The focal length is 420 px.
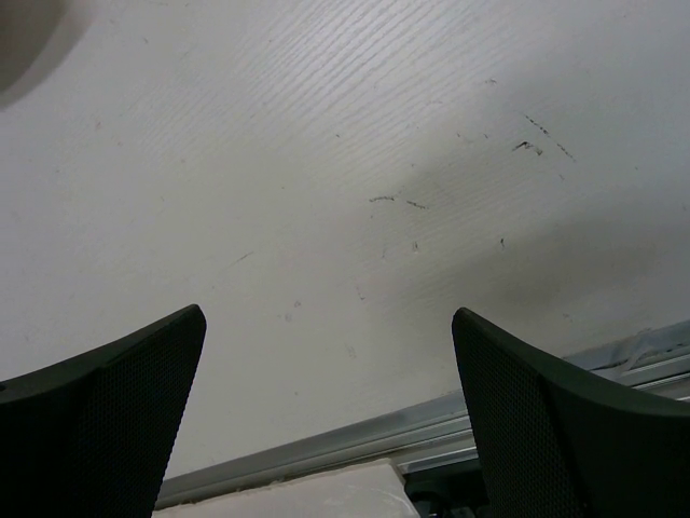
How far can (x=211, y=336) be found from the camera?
0.348 metres

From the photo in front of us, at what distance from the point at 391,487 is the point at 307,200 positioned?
0.752ft

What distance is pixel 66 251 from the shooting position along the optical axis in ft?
1.223

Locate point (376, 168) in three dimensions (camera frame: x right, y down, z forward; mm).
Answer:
(19, -58, 254)

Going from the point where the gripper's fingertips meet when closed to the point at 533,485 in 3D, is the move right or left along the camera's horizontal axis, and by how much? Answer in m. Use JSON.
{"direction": "right", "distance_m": 0.045}

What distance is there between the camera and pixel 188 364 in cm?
13.3

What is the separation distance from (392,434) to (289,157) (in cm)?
21.9

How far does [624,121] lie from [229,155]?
0.230m

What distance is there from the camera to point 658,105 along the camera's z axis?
19.8cm

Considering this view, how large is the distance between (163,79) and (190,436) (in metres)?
0.315

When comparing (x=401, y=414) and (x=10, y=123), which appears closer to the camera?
(x=401, y=414)

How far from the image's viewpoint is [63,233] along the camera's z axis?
36.6 cm

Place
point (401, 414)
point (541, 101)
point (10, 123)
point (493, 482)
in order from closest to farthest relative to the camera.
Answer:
point (493, 482) → point (541, 101) → point (401, 414) → point (10, 123)

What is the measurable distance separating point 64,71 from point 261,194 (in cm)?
17.7

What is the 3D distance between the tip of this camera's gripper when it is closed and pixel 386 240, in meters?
0.127

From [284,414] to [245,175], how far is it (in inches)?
7.76

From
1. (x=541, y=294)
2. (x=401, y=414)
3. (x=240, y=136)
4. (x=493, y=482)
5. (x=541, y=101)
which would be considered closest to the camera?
(x=493, y=482)

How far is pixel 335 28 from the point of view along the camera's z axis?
0.234 meters

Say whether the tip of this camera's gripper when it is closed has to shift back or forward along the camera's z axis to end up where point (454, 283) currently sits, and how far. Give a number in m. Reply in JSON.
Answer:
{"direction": "forward", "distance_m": 0.113}

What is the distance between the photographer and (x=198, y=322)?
144mm

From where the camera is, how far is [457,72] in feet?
0.729

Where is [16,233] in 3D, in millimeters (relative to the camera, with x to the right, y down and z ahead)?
(-304, -29, 386)

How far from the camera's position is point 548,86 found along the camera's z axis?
8.30 inches

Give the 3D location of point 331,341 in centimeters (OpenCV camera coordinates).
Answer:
(-1.0, 5.5, 30.9)

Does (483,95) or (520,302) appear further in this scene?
(520,302)

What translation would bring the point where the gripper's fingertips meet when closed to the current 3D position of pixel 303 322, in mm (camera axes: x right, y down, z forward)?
(-25, 25, 162)

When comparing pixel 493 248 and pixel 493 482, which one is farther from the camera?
pixel 493 248
